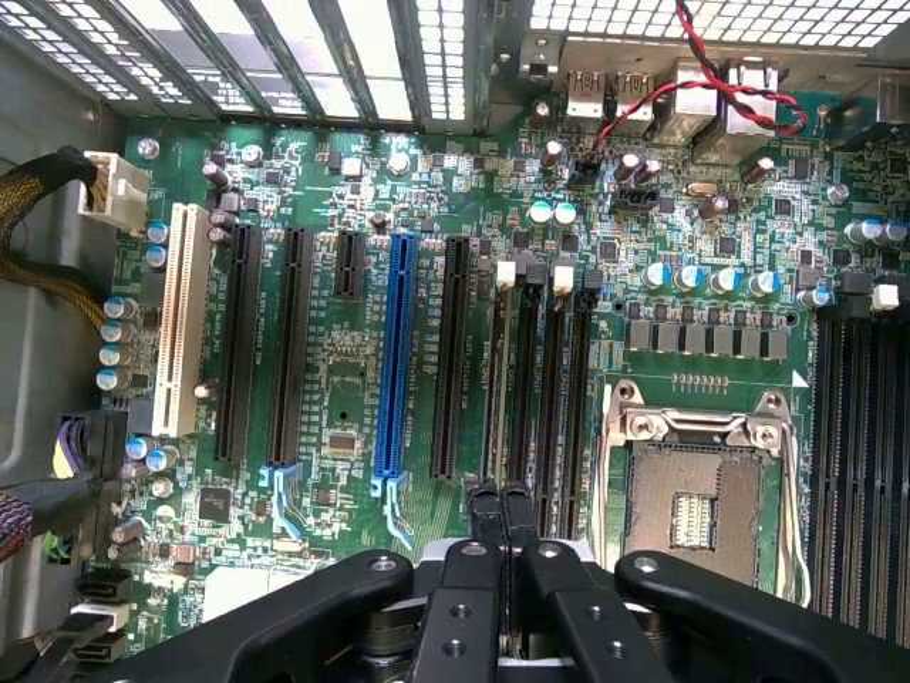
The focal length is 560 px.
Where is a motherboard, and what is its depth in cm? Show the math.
Pixel: (371, 326)
Edges: (104, 387), (814, 358)
Apparent span = sqrt((814 - 104)**2 + (387 - 358)**2) = 711 px
Physical span ~ 26.9 cm
Distance from the camera = focal length * physical span / apparent span = 560 * 26.9 / 711 = 21.2 cm
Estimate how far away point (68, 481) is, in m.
0.158
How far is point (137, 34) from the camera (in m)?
0.164
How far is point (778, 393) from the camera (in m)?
0.210
